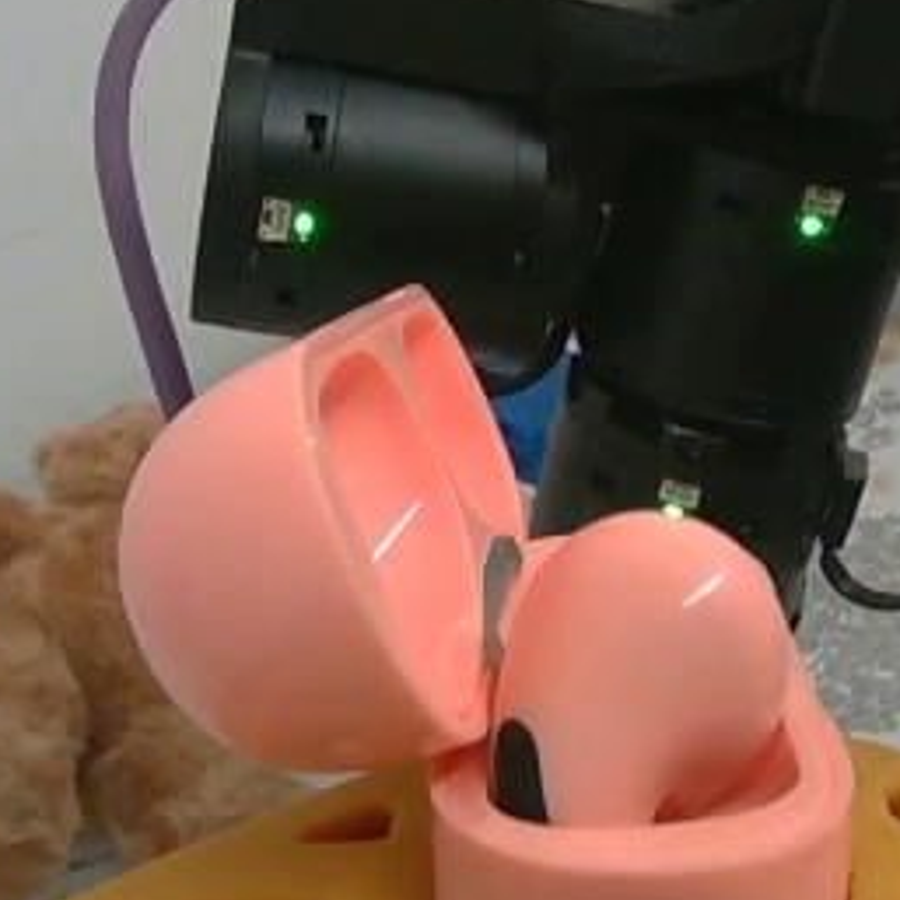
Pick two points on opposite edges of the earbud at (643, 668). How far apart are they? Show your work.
Real size ≈ 1.5 cm
Opposite edges: (499, 668), (789, 668)
Size in pixels = 789 - 499 = 290 px
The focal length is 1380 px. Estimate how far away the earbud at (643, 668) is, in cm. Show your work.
Depth = focal length * real size / size in pixels = 1380 * 1.5 / 290 = 7.1 cm
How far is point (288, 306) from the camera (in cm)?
22.1
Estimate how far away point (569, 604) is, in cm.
6.9
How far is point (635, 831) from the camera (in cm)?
6.2
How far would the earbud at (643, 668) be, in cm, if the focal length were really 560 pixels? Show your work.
Depth = focal length * real size / size in pixels = 560 * 1.5 / 290 = 2.9 cm
